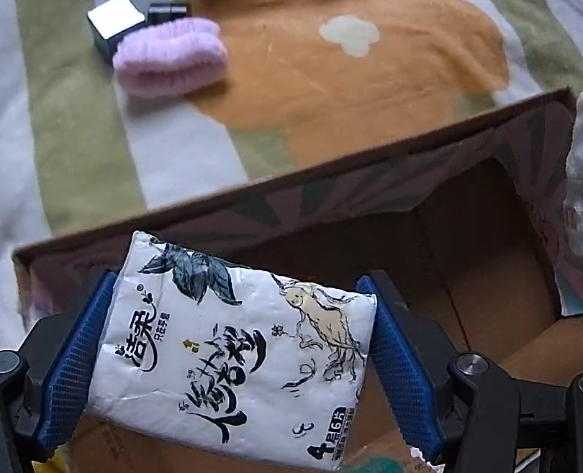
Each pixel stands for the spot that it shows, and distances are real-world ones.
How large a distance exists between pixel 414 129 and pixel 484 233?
91mm

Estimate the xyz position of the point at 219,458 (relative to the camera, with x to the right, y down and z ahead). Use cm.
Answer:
(-3.9, 13.7, 24.4)

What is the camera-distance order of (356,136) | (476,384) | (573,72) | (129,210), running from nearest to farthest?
(476,384) < (129,210) < (356,136) < (573,72)

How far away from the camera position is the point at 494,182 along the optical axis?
0.31m

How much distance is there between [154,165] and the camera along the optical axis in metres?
0.28

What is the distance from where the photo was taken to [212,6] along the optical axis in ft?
1.08

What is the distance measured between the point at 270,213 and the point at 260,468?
0.16 metres

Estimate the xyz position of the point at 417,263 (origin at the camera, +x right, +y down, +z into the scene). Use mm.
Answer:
(84, 19, 288)

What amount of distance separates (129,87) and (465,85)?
25.5 cm

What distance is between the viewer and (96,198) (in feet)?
0.90

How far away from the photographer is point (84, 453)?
160 millimetres

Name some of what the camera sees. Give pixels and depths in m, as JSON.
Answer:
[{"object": "white tissue pack", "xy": [232, 357], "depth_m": 0.093}, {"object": "open cardboard box", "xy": [477, 256], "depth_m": 0.295}]

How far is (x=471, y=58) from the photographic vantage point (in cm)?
32.0

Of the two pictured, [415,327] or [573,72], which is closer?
[415,327]

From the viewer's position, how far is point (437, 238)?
293 mm

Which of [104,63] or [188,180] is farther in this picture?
[104,63]

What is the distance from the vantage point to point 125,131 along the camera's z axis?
290 mm

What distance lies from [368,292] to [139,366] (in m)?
0.06
